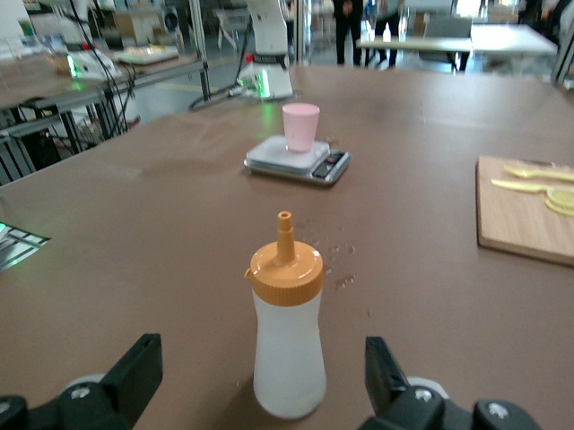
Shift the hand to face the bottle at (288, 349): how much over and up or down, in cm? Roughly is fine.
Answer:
Slide 1 cm right and 6 cm down.
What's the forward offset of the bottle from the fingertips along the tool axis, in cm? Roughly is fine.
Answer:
11 cm along the approach axis.
